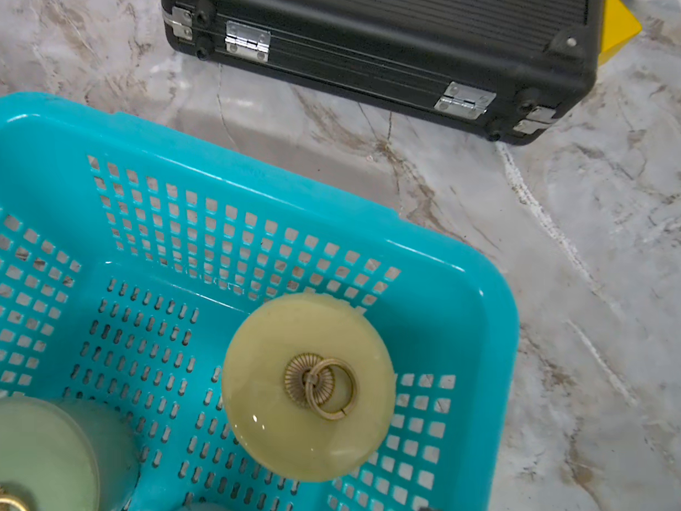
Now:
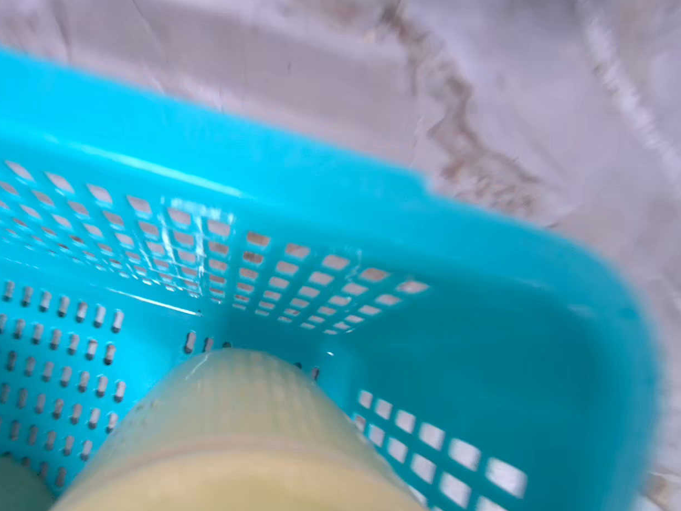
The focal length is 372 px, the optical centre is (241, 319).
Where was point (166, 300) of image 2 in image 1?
[231, 303]
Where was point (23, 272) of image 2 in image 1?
[135, 277]
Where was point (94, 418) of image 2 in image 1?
[170, 382]
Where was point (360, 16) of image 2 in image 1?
[363, 146]
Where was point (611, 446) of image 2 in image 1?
[493, 346]
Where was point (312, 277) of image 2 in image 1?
[337, 270]
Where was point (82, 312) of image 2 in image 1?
[171, 308]
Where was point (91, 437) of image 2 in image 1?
[167, 395]
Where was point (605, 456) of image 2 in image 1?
[491, 351]
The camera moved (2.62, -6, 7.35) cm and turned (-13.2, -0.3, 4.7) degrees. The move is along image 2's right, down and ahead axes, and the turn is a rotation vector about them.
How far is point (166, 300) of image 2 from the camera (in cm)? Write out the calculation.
Same point in image 1: (231, 303)
Lens distortion: small
Corrected for the turn = (231, 303) rotated by (13.2, 0.3, -4.7) degrees = (228, 216)
Parallax in y = 216 - 300 = -84 px
Pixels from centre = 216 - 319 = -103 px
Depth = (focal length * move down - pixels from centre * move ahead) / parallax = (372 * (-6) - (-103) * 7.35) / (-84) = (-2232 - (-757.05)) / (-84) = -1474.95 / (-84) = 17.6 cm
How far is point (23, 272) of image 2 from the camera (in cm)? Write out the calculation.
Same point in image 1: (135, 277)
Lens distortion: small
Corrected for the turn = (135, 277) rotated by (13.2, 0.3, -4.7) degrees = (125, 196)
Parallax in x = 125 - 23 = 102 px
Pixels from centre = 125 - 241 = -116 px
Depth = (focal length * move right - pixels from centre * move ahead) / parallax = (372 * 2.62 - (-116) * 7.35) / 102 = (974.64 - (-852.6)) / 102 = 1827.24 / 102 = 17.9 cm
